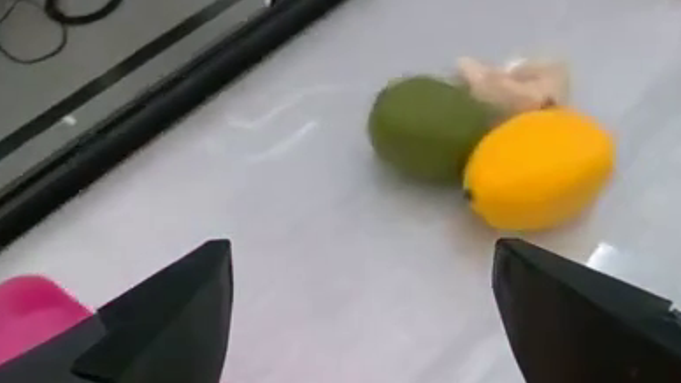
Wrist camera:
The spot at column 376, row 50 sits 36 centimetres from the camera.
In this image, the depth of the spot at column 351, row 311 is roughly 26 centimetres.
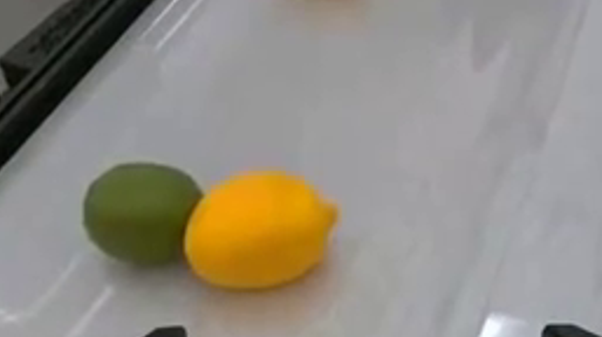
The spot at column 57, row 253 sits 40 centimetres from the camera.
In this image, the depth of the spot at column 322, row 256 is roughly 37 centimetres.
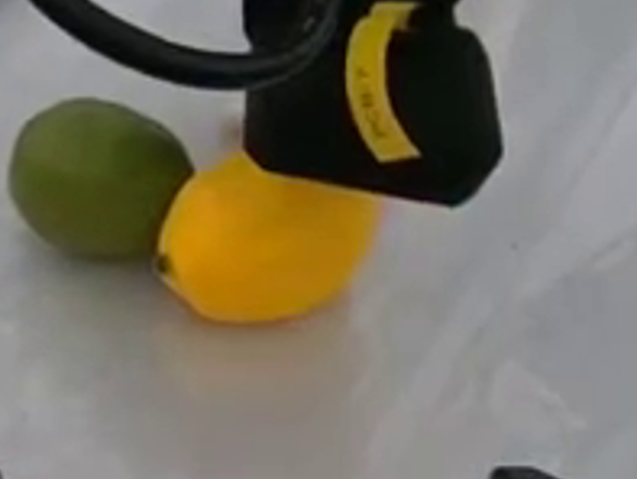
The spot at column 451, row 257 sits 37 centimetres from the camera.
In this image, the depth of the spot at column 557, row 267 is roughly 37 centimetres.
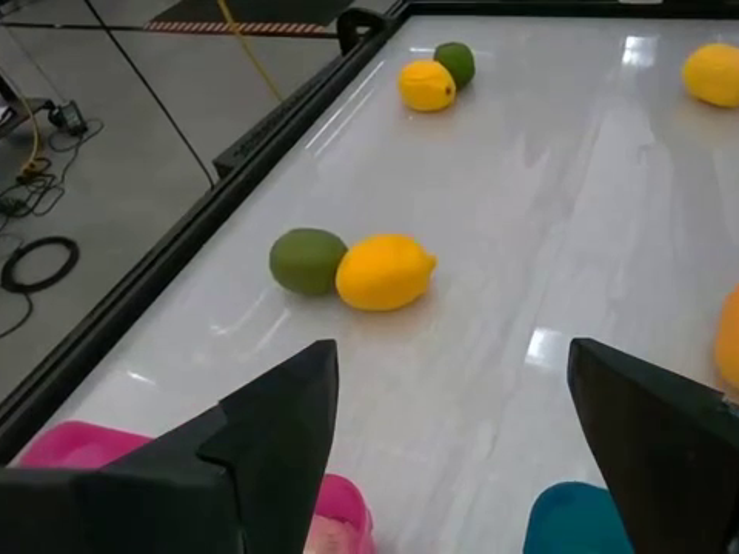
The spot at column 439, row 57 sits 53 centimetres from the camera.
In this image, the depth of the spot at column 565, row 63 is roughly 54 centimetres.
